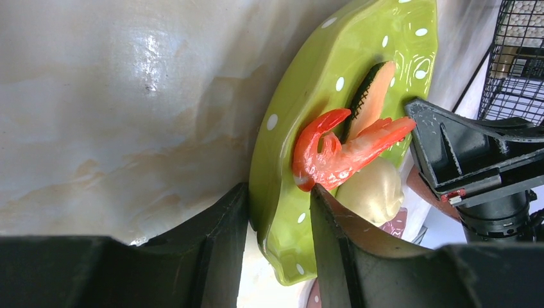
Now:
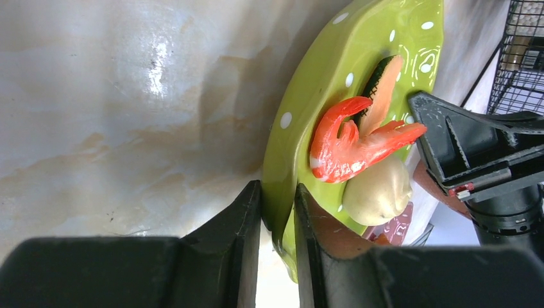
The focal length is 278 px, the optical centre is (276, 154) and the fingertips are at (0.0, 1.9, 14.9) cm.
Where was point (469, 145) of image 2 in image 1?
[461, 152]
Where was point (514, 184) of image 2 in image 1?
[504, 190]
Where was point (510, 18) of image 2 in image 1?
[499, 28]
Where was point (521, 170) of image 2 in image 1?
[511, 177]
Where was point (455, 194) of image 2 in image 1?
[447, 199]
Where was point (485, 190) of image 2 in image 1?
[477, 196]
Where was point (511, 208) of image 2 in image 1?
[500, 213]
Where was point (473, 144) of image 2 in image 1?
[465, 150]
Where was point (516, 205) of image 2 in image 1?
[505, 210]
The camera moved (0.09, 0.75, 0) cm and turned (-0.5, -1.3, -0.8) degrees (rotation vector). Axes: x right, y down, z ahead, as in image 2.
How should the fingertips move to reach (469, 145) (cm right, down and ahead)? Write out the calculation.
Match in image 1: (461, 152)
Lens distortion: small
With the camera's turn undone = (461, 152) rotated by (0.5, 1.3, 0.8) degrees = (470, 152)
Disparity in y = 152 − 145 = 7 px, too small to triangulate
Depth ≈ 24.1 cm
Right of the camera ≈ 17.0 cm
Down from the camera ≈ -0.7 cm
Offset = (right, down, depth) − fingertips = (17.0, -0.7, 24.1) − (0.0, 1.9, 14.9) = (17.0, -2.6, 9.2) cm
Between the fingers? no
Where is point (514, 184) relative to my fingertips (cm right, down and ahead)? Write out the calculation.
Match in image 1: (504, 190)
Lens distortion: small
With the camera's turn undone = (504, 190) rotated by (0.5, 1.3, 0.8) degrees = (514, 191)
Disparity in y = 191 − 184 = 7 px, too small to triangulate
Depth ≈ 22.6 cm
Right of the camera ≈ 19.6 cm
Down from the camera ≈ 2.5 cm
Offset = (right, down, depth) − fingertips = (19.6, 2.5, 22.6) − (0.0, 1.9, 14.9) = (19.6, 0.6, 7.7) cm
Between the fingers? no
